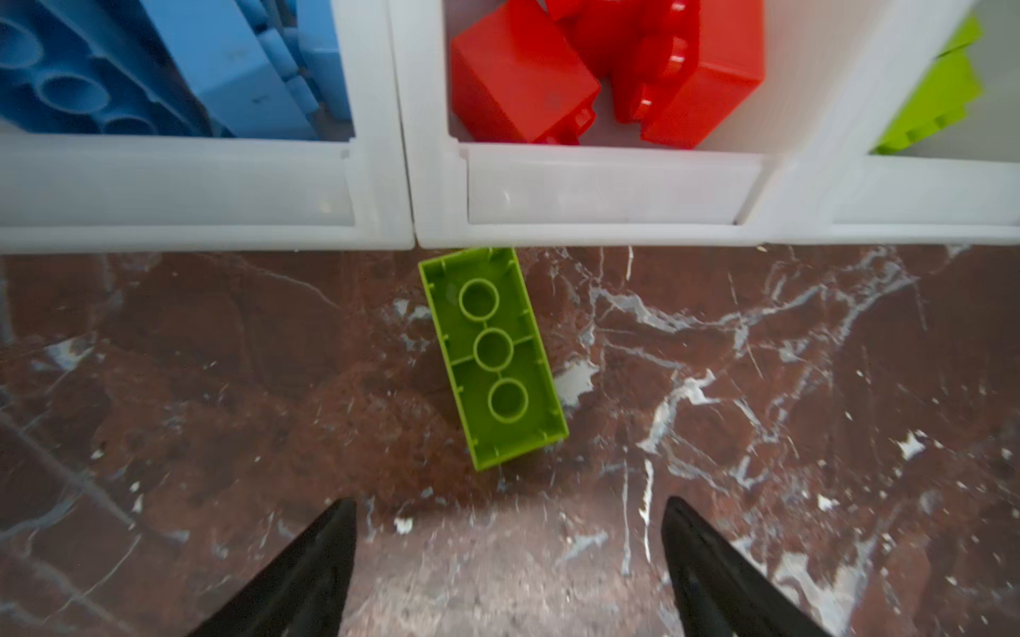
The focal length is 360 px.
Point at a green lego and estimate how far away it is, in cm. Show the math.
Position in the image: (483, 317)
Edges: (446, 367), (540, 339)
Size in the image = √((540 - 446)² + (367 - 339)²) = 98 px
True size ≈ 3.2 cm
Distance = focal length × true size / size in the image = 360 × 3.2 / 98 = 11.8 cm
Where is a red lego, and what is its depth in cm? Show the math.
Position in the image: (526, 89)
Edges: (466, 126), (572, 49)
Size in the image = √((572 - 466)² + (126 - 49)²) = 131 px
True size ≈ 4.3 cm
Distance = focal length × true size / size in the image = 360 × 4.3 / 131 = 11.8 cm
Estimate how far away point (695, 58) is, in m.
0.093
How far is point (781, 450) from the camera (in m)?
0.149
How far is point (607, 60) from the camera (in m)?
0.135
